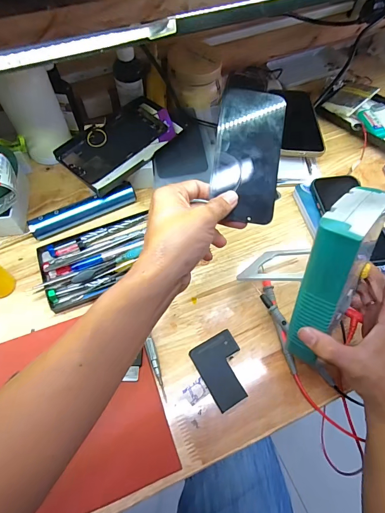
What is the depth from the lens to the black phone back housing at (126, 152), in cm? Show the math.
Opposite edges: (75, 176), (166, 110)
True span parallel to the image plane: about 16.8 cm
Span in the image = sqrt((166 - 75)^2 + (176 - 110)^2) = 112 px
Focal length: about 310 px
Distance = focal length * true span / span in the image = 310 * 16.8 / 112 = 46.5 cm
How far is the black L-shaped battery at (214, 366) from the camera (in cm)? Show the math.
Opposite edges: (206, 340), (241, 401)
True span parallel to the image plane: about 8.3 cm
Span in the image = sqrt((241 - 206)^2 + (401 - 340)^2) = 70 px
Distance = focal length * true span / span in the image = 310 * 8.3 / 70 = 36.8 cm
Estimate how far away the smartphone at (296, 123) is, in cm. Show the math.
Opposite edges: (291, 90), (304, 156)
True span parallel to the image plane: about 11.6 cm
Span in the image = sqrt((304 - 291)^2 + (156 - 90)^2) = 67 px
Distance = focal length * true span / span in the image = 310 * 11.6 / 67 = 53.7 cm
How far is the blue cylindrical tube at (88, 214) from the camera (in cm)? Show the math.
Opposite edges: (30, 232), (134, 190)
True span parallel to the image plane: about 16.2 cm
Span in the image = sqrt((134 - 30)^2 + (232 - 190)^2) = 112 px
Distance = focal length * true span / span in the image = 310 * 16.2 / 112 = 44.8 cm
